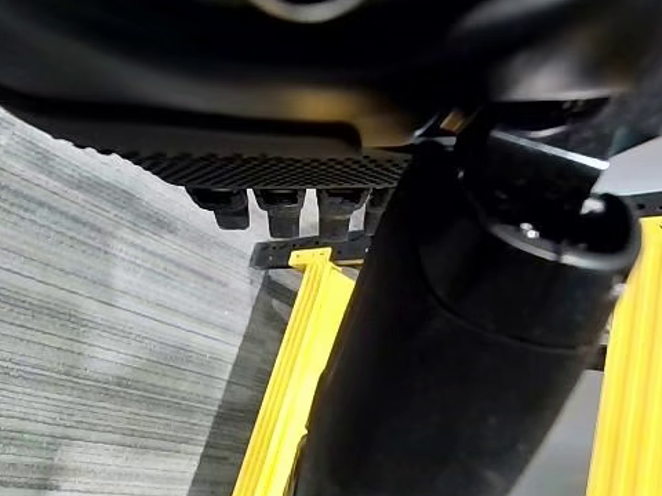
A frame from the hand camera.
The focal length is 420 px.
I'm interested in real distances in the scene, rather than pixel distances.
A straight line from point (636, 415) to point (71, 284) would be 62.5 cm long.
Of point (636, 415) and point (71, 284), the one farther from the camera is point (71, 284).
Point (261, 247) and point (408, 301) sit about 69.1 cm from each other.
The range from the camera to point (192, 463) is 65.4 cm.
